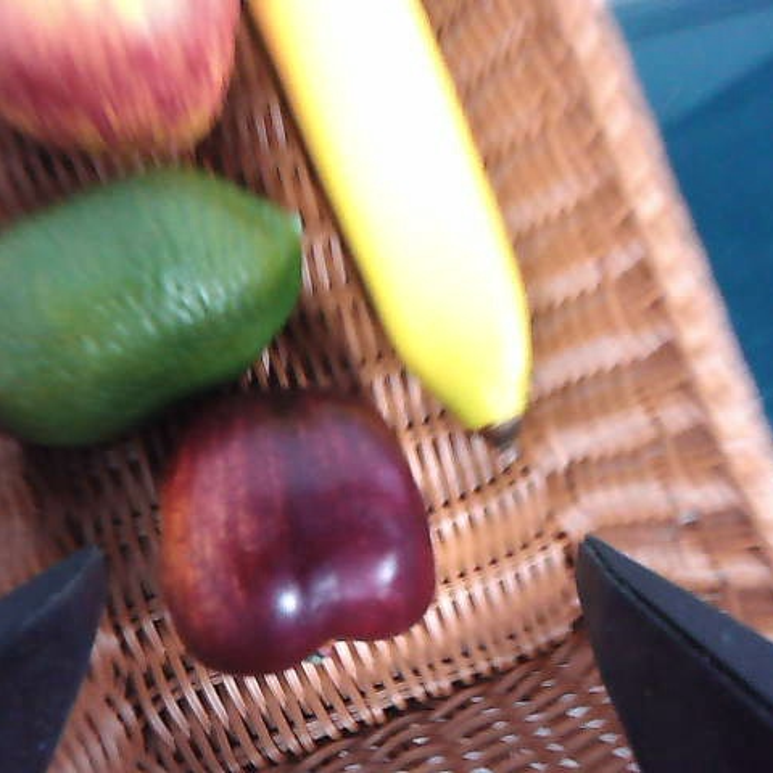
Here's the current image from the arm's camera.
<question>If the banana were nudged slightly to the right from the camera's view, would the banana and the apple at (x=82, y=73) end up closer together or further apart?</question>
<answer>further apart</answer>
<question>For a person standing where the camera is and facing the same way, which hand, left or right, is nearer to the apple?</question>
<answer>left</answer>
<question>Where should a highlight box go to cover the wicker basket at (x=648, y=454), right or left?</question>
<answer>right</answer>
